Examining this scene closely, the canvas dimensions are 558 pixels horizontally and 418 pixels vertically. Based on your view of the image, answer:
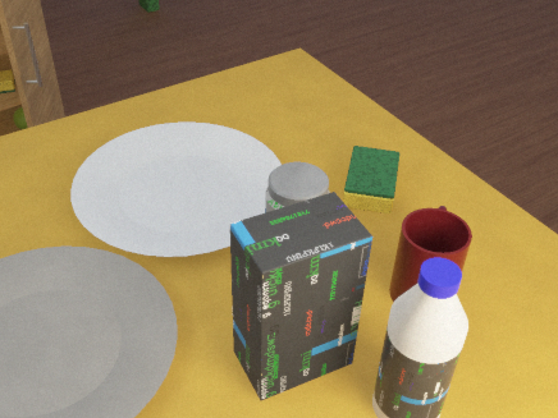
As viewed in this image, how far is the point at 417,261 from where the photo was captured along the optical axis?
25.44 inches

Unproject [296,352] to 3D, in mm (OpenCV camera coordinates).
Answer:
(15, 125, 588)

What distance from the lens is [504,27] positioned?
2553 millimetres

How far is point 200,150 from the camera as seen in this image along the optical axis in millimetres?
888

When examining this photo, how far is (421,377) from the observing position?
1.754 ft

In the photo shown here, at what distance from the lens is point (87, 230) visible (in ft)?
2.547

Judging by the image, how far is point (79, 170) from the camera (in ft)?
2.720

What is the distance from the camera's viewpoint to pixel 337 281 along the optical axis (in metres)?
0.552

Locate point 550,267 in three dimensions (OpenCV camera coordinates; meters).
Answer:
(0.300, 0.065, 0.750)

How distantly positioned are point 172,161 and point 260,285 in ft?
1.304

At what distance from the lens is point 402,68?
230.1cm

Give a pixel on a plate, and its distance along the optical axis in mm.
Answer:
(33, 358), 636 mm

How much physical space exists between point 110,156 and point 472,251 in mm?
458

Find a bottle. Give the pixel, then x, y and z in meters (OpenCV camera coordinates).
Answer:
[421,350], at (0.108, 0.108, 0.514)
